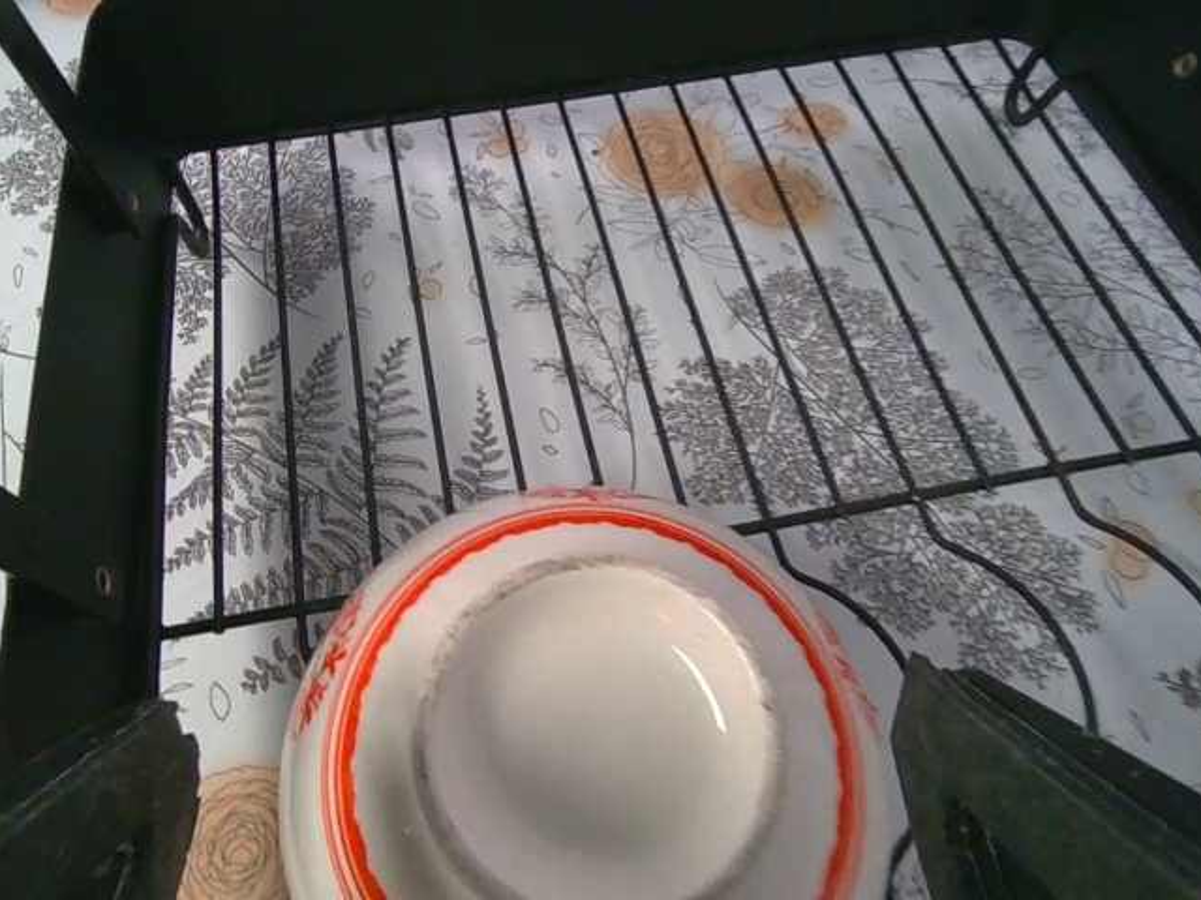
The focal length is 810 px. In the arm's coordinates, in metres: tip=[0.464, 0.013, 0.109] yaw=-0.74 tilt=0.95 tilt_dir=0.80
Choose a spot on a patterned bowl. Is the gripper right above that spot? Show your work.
Patterned bowl: at (584, 720)
Going straight down, the gripper lands at: (539, 760)
Error right in the image ≈ 0.005 m
Error up in the image ≈ 0.005 m
Image right, in the arm's axes = (cos(yaw), sin(yaw)) = (cos(-0.74), sin(-0.74)) = (0.738, -0.674)
Image up, in the arm's axes = (-sin(yaw), cos(yaw)) = (0.674, 0.738)
Move = error right × image right + error up × image up = 0.005 × (0.738, -0.674) + 0.005 × (0.674, 0.738) = (0.007, 0.000) m
Target = tip + move = (0.464, 0.013) + (0.007, 0.000) = (0.471, 0.013) m
Distance to move = √(0.007² + 0.000²) = 0.007 m
Lined up (within 0.02 m)? 0.007 < 0.02, so yes
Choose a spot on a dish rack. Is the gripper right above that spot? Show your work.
Dish rack: at (231, 89)
Going straight down, the gripper lands at: (539, 760)
Error right in the image ≈ -0.086 m
Error up in the image ≈ 0.183 m
Image right, in the arm's axes = (cos(yaw), sin(yaw)) = (cos(-0.74), sin(-0.74)) = (0.738, -0.674)
Image up, in the arm's axes = (-sin(yaw), cos(yaw)) = (0.674, 0.738)
Move = error right × image right + error up × image up = -0.086 × (0.738, -0.674) + 0.183 × (0.674, 0.738) = (0.060, 0.193) m
Target = tip + move = (0.464, 0.013) + (0.060, 0.193) = (0.524, 0.206) m
Distance to move = √(0.060² + 0.193²) = 0.202 m
Lined up (within 0.02 m)? 0.202 ≥ 0.02, so no
